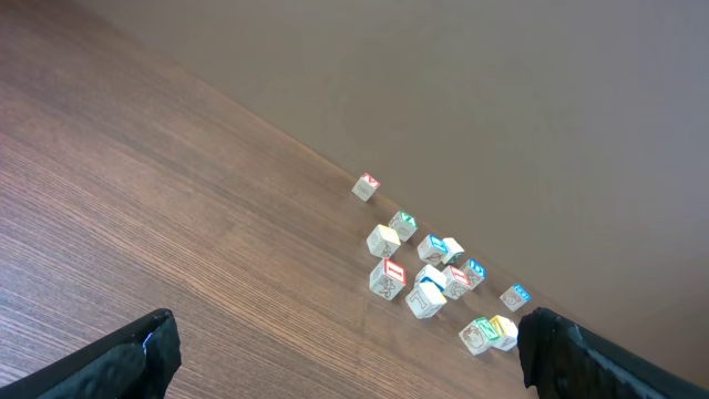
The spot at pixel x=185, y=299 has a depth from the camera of 272 millimetres.
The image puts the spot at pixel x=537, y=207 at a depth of 625 millimetres.
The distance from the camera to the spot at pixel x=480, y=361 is 420 millimetres.
